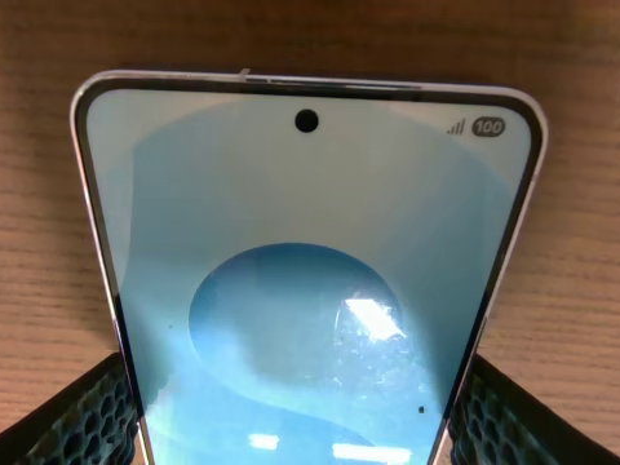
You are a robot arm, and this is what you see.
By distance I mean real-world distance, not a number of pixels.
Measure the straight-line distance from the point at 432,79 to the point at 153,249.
54 mm
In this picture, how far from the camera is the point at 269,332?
81 mm
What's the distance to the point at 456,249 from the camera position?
74 mm
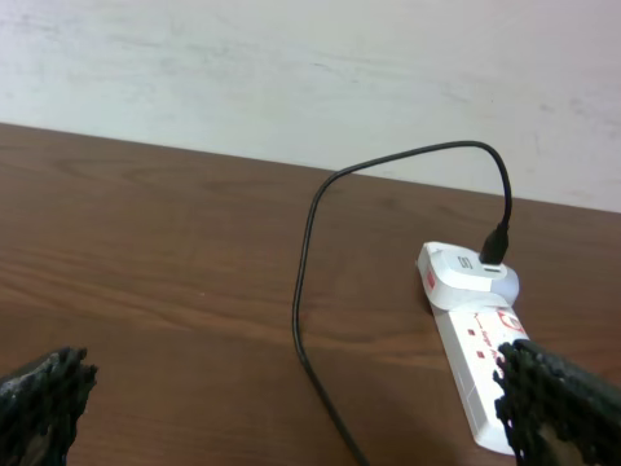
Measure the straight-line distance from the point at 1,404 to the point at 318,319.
292 mm
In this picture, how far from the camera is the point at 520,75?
549 mm
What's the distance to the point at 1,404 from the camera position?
64 mm
